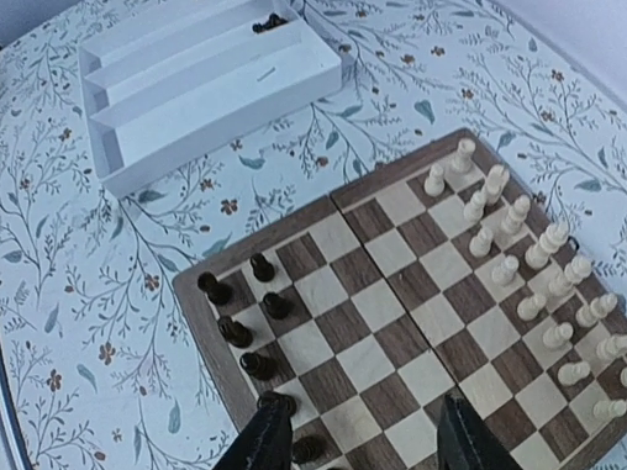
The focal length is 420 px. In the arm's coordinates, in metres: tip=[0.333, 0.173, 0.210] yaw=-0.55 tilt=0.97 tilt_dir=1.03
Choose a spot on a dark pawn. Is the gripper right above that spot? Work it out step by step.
Dark pawn: at (263, 269)
Where the gripper would land: (364, 426)
Error right in the image ≈ -0.069 m
Error up in the image ≈ 0.107 m
Image right, in the arm's axes = (cos(yaw), sin(yaw)) = (cos(-0.55), sin(-0.55)) = (0.853, -0.523)
Image up, in the arm's axes = (-sin(yaw), cos(yaw)) = (0.523, 0.853)
Move = error right × image right + error up × image up = -0.069 × (0.853, -0.523) + 0.107 × (0.523, 0.853) = (-0.003, 0.127) m
New position = tip + move = (0.333, 0.173) + (-0.003, 0.127) = (0.330, 0.300) m
Distance to move = √((-0.003)² + 0.127²) = 0.127 m
Lined up (within 0.02 m)? 0.127 ≥ 0.02, so no
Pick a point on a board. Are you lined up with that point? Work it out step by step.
Board: at (400, 321)
Where the gripper would land: (364, 426)
Error right in the image ≈ 0.026 m
Error up in the image ≈ 0.072 m
Image right, in the arm's axes = (cos(yaw), sin(yaw)) = (cos(-0.55), sin(-0.55)) = (0.853, -0.523)
Image up, in the arm's axes = (-sin(yaw), cos(yaw)) = (0.523, 0.853)
Move = error right × image right + error up × image up = 0.026 × (0.853, -0.523) + 0.072 × (0.523, 0.853) = (0.060, 0.048) m
New position = tip + move = (0.333, 0.173) + (0.060, 0.048) = (0.393, 0.221) m
Distance to move = √(0.060² + 0.048²) = 0.077 m
Lined up (within 0.02 m)? 0.077 ≥ 0.02, so no
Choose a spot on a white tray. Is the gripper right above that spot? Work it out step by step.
White tray: at (180, 78)
Where the gripper would land: (364, 426)
Error right in the image ≈ -0.193 m
Error up in the image ≈ 0.331 m
Image right, in the arm's axes = (cos(yaw), sin(yaw)) = (cos(-0.55), sin(-0.55)) = (0.853, -0.523)
Image up, in the arm's axes = (-sin(yaw), cos(yaw)) = (0.523, 0.853)
Move = error right × image right + error up × image up = -0.193 × (0.853, -0.523) + 0.331 × (0.523, 0.853) = (0.008, 0.383) m
New position = tip + move = (0.333, 0.173) + (0.008, 0.383) = (0.341, 0.556) m
Distance to move = √(0.008² + 0.383²) = 0.383 m
Lined up (within 0.02 m)? 0.383 ≥ 0.02, so no
